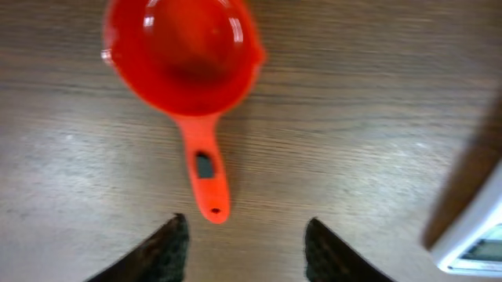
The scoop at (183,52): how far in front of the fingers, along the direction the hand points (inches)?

2.3 inches

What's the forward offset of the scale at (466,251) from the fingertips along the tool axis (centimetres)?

5.0 centimetres

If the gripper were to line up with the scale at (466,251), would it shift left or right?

Right

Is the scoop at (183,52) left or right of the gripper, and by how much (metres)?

0.032 metres left

